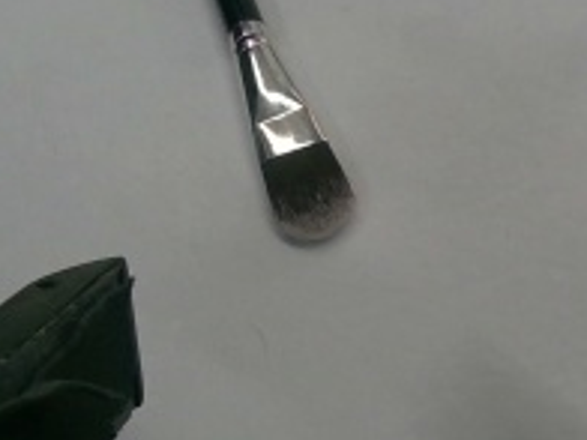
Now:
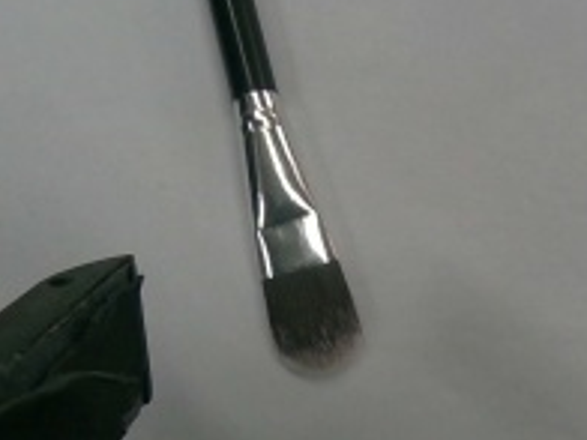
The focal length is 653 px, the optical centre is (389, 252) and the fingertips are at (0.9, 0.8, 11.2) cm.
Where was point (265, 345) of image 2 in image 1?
[265, 220]
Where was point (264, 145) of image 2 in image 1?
[256, 58]
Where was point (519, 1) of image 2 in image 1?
out of view
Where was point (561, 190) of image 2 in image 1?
[520, 74]
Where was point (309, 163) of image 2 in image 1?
[296, 72]
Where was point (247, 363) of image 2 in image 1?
[249, 242]
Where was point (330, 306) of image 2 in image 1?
[323, 177]
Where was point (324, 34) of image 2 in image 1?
out of view
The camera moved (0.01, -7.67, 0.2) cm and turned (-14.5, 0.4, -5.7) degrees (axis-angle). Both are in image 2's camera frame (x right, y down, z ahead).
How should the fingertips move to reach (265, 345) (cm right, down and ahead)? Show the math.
Same point in image 1: (265, 220)
Lens distortion: small
Corrected for the turn = (265, 220) rotated by (14.5, -0.4, 5.7) degrees = (267, 35)
Parallax in y = 35 - 345 = -310 px
Pixels from centre = 35 - 252 = -217 px
Depth = (focal length * move down - pixels from centre * move ahead) / parallax = (653 * (-7.67) - (-217) * 0.2) / (-310) = (-5008.51 - (-43.4)) / (-310) = -4965.11 / (-310) = 16.0 cm
Right of the camera = (x - centre x) * depth / focal length = (265 - 389) * 16.0 / 653 = -3.0 cm
Down from the camera = (y - centre y) * depth / focal length = (345 - 252) * 16.0 / 653 = 2.3 cm
From the fingertips = (right, down, depth) - fingertips = (-3.0, 2.3, 16.0) - (0.9, 0.8, 11.2) = (-3.9, 1.5, 4.8) cm
Between the fingers? no
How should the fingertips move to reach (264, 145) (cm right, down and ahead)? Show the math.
Same point in image 1: (256, 58)
Lens distortion: small
Corrected for the turn = (256, 58) rotated by (14.5, -0.4, 5.7) degrees = (266, -156)
Parallax in y = -156 - 145 = -301 px
Pixels from centre = -156 - 252 = -408 px
Depth = (focal length * move down - pixels from centre * move ahead) / parallax = (653 * (-7.67) - (-408) * 0.2) / (-301) = (-5008.51 - (-81.6)) / (-301) = -4926.91 / (-301) = 16.4 cm
Right of the camera = (x - centre x) * depth / focal length = (264 - 389) * 16.4 / 653 = -3.1 cm
Down from the camera = (y - centre y) * depth / focal length = (145 - 252) * 16.4 / 653 = -2.7 cm
From the fingertips = (right, down, depth) - fingertips = (-3.1, -2.7, 16.4) - (0.9, 0.8, 11.2) = (-4.0, -3.5, 5.2) cm
Between the fingers? no
